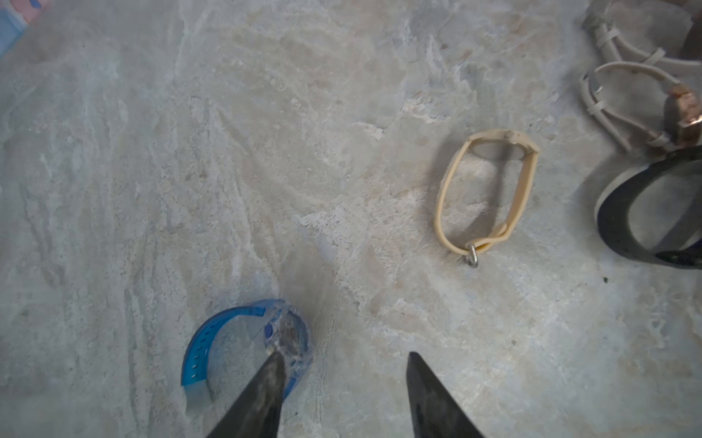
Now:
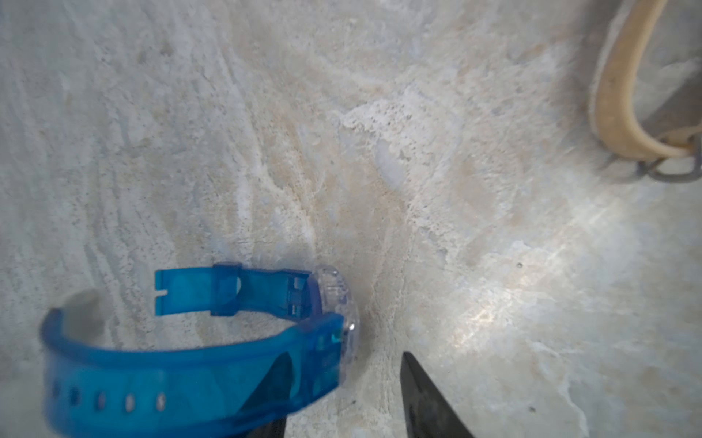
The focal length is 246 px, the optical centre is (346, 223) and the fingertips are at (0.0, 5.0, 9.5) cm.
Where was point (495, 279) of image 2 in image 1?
[388, 323]
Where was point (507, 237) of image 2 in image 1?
[394, 296]
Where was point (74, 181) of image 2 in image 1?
[128, 246]
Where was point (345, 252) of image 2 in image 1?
[297, 301]
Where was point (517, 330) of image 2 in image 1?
[403, 359]
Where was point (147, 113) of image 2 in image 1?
[185, 208]
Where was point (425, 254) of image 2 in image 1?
[346, 304]
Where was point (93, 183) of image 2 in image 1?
[141, 248]
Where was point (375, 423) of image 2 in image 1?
[310, 431]
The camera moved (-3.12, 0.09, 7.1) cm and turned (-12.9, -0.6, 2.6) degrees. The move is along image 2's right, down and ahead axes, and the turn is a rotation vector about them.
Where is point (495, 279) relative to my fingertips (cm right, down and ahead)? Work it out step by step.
Same point in image 1: (388, 323)
Lens distortion: small
Without the rotation = (388, 323) rotated by (12.9, 0.6, -2.6) degrees = (391, 261)
Disparity in x = 391 - 495 = -104 px
Pixels from centre = 391 - 346 = 45 px
Depth = (focal length * move right - pixels from centre * move ahead) / disparity = (246 * (-3.12) - 45 * 7.1) / (-104) = (-767.52 - 319.5) / (-104) = -1087.02 / (-104) = 10.5 cm
Right of the camera = (x - centre x) * depth / focal length = (495 - 346) * 10.5 / 246 = 6.4 cm
Down from the camera = (y - centre y) * depth / focal length = (279 - 223) * 10.5 / 246 = 2.4 cm
Offset = (right, down, depth) - fingertips = (6.4, 2.4, 10.5) - (0.0, 5.0, 9.5) = (6.4, -2.6, 1.0) cm
If I closed now, would that point be between the fingertips? no
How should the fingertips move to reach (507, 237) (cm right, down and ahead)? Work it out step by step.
Same point in image 1: (394, 296)
Lens distortion: small
Without the rotation = (394, 296) rotated by (12.9, 0.6, -2.6) degrees = (397, 237)
Disparity in x = 397 - 507 = -110 px
Pixels from centre = 397 - 346 = 51 px
Depth = (focal length * move right - pixels from centre * move ahead) / disparity = (246 * (-3.12) - 51 * 7.1) / (-110) = (-767.52 - 362.1) / (-110) = -1129.62 / (-110) = 10.3 cm
Right of the camera = (x - centre x) * depth / focal length = (507 - 346) * 10.3 / 246 = 6.7 cm
Down from the camera = (y - centre y) * depth / focal length = (237 - 223) * 10.3 / 246 = 0.6 cm
Offset = (right, down, depth) - fingertips = (6.7, 0.6, 10.3) - (0.0, 5.0, 9.5) = (6.7, -4.4, 0.8) cm
If I closed now, would that point be between the fingertips? no
